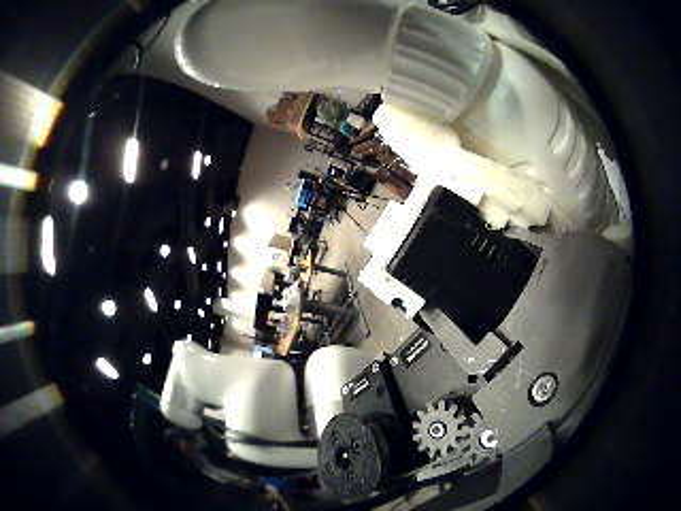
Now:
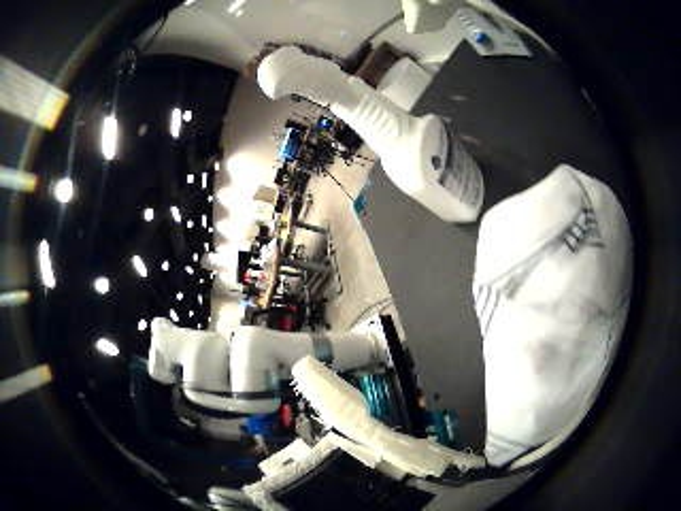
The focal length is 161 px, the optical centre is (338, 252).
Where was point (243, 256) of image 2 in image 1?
[263, 299]
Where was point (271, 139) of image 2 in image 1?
[285, 190]
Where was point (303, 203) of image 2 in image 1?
[318, 248]
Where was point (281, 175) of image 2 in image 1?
[295, 224]
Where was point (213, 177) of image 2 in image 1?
[230, 224]
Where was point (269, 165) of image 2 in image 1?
[283, 214]
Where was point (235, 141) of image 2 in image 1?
[251, 191]
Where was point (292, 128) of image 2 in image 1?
[305, 179]
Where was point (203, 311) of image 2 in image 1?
hidden
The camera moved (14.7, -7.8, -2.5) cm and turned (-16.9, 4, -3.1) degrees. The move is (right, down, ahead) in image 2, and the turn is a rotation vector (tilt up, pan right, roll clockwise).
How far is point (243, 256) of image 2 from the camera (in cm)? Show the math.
Same point in image 1: (263, 299)
Lens distortion: too large to triangulate
Depth ≈ 192.9 cm
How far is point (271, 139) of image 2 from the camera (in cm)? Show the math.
Same point in image 1: (285, 190)
Lens distortion: too large to triangulate
Depth ≈ 465.9 cm
